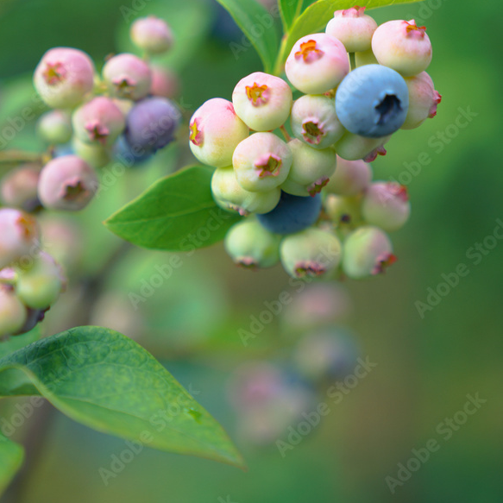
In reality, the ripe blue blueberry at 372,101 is 13 mm wide.
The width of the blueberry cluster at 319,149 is 50 mm.
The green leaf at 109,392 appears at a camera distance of 150 mm.
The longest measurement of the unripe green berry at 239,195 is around 12 mm.
